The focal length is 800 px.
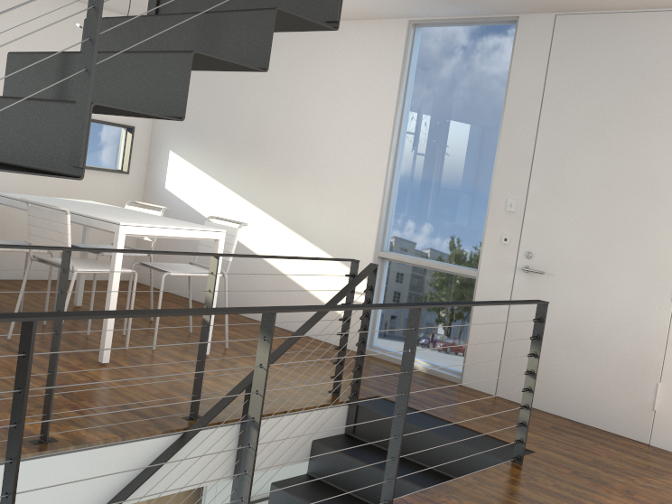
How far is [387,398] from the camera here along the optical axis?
13.8 feet

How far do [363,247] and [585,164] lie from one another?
1593mm

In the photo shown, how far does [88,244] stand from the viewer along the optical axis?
17.4ft

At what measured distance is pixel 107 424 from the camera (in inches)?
125

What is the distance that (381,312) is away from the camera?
17.4 ft

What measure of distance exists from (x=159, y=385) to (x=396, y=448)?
1538mm

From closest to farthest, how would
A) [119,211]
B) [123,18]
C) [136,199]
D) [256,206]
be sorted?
[123,18] < [119,211] < [256,206] < [136,199]

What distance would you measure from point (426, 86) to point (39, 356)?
282 cm

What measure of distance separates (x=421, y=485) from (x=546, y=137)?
6.82ft

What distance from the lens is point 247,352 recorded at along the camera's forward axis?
4.82 meters

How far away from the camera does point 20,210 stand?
20.1 feet

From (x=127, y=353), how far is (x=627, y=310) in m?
2.66

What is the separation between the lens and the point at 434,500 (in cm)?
288

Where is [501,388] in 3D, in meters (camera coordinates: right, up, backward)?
(0.95, -0.78, -4.61)

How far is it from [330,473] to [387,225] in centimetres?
193

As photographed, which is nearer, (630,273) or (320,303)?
(630,273)

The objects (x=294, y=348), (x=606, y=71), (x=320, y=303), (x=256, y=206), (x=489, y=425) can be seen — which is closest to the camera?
(x=489, y=425)

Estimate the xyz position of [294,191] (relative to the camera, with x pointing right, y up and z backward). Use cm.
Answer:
(-30, 44, -574)

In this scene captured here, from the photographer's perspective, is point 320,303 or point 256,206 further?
point 256,206

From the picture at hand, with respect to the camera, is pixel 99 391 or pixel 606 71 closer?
pixel 99 391

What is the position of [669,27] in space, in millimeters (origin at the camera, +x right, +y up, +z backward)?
(1694, 1140, -4049)

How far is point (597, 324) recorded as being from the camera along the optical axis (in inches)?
167

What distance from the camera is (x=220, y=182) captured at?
6264 millimetres
